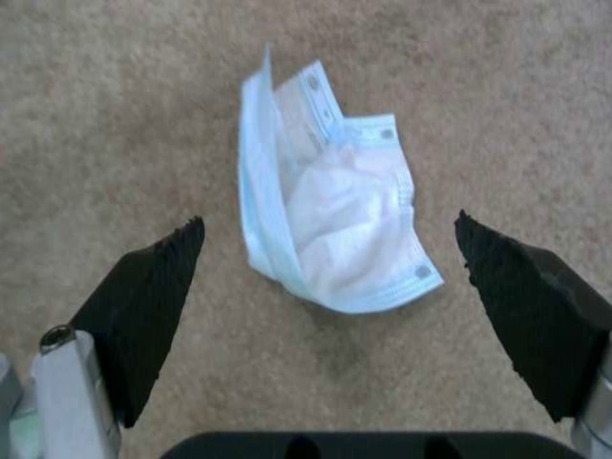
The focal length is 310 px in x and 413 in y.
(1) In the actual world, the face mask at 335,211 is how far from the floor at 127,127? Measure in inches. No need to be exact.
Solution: approximately 5 inches
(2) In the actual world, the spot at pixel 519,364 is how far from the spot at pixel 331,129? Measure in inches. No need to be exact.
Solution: approximately 5 inches
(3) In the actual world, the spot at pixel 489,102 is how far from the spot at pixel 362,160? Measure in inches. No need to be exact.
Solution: approximately 4 inches
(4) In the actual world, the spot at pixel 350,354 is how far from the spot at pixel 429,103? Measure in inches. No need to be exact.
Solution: approximately 5 inches
